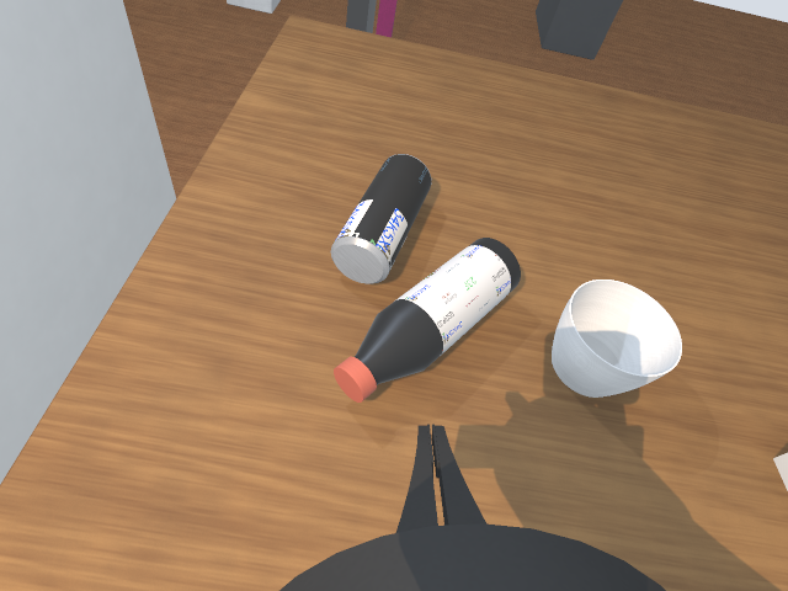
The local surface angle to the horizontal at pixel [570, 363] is 78°.
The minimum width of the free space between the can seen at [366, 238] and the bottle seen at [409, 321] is 2.7 cm.
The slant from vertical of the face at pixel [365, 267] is 0°.
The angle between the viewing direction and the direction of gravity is 38°.
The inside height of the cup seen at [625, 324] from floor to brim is 5.9 cm.
